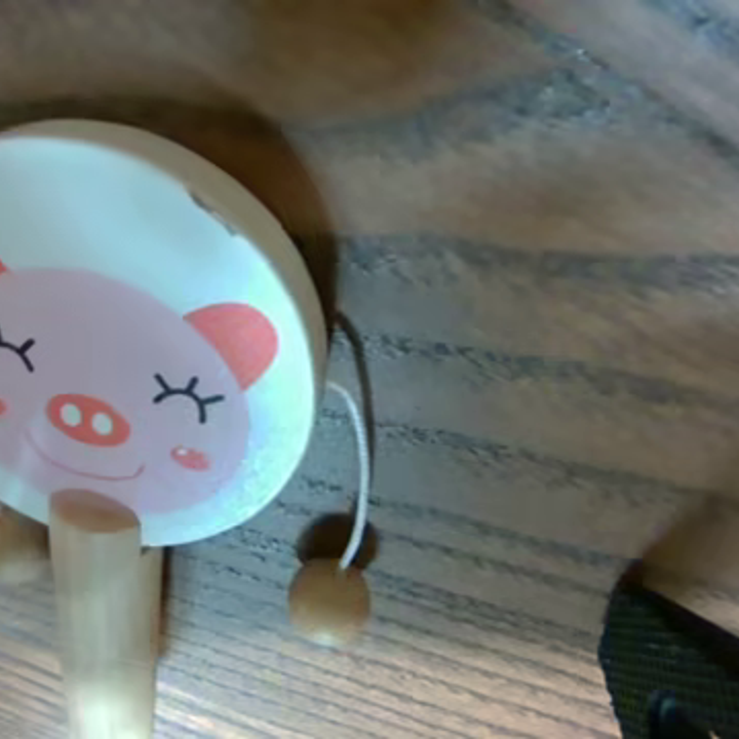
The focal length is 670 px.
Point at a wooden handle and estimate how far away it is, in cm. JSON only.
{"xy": [101, 627], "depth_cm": 9.5}
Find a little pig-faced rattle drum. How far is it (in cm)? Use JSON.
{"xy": [93, 329], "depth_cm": 6.9}
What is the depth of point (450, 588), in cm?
10.1
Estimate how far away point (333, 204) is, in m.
0.069
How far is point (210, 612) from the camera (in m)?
0.113
